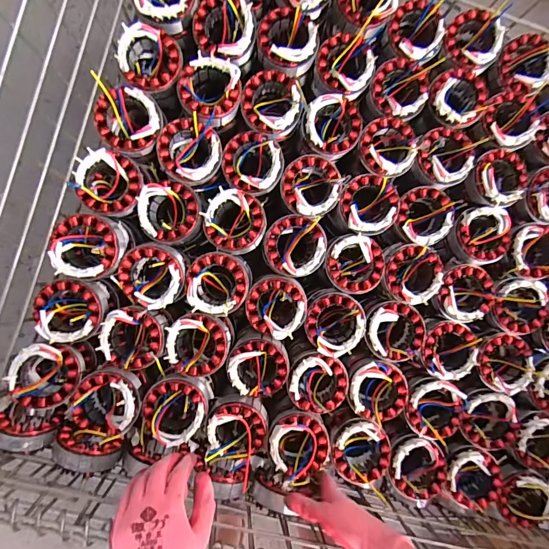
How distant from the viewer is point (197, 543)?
37.8 cm

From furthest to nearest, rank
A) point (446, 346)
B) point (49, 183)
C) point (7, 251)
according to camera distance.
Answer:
point (446, 346) > point (49, 183) > point (7, 251)

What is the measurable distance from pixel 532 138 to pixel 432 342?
336 mm

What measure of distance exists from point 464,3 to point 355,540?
2.405 ft

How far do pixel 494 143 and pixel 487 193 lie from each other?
81 millimetres

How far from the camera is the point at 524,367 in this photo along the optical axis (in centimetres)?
54.8

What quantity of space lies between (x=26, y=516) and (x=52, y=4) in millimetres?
525

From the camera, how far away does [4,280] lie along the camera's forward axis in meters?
0.406

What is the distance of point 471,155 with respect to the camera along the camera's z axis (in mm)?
535

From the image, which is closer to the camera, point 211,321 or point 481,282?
point 211,321

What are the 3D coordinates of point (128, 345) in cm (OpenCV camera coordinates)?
(-21.4, 10.4, 53.1)

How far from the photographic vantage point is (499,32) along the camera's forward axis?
531mm

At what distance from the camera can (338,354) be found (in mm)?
513

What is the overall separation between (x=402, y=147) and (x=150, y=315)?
1.438 feet

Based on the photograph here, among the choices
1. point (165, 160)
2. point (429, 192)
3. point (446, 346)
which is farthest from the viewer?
point (446, 346)

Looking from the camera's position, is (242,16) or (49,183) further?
(242,16)

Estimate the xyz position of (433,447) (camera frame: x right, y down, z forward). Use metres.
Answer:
(0.230, 0.251, 0.525)

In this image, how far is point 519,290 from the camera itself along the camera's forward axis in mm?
574

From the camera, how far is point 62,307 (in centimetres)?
50.9

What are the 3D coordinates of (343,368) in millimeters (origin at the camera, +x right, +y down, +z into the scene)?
(99, 136, 521)

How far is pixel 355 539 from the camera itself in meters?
0.403

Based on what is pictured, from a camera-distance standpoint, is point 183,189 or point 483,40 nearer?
point 183,189

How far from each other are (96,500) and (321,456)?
28.9 centimetres
